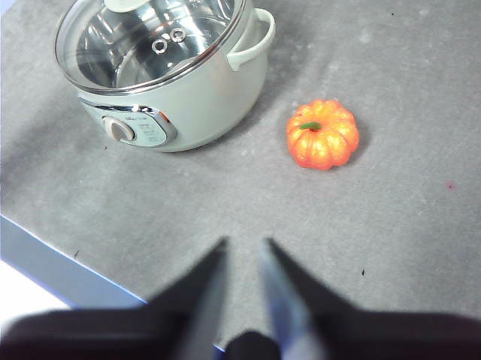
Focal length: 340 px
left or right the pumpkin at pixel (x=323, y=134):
Right
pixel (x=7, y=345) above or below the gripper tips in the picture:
Below
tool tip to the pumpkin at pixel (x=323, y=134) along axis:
10 in
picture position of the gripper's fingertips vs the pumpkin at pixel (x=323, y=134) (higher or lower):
Lower
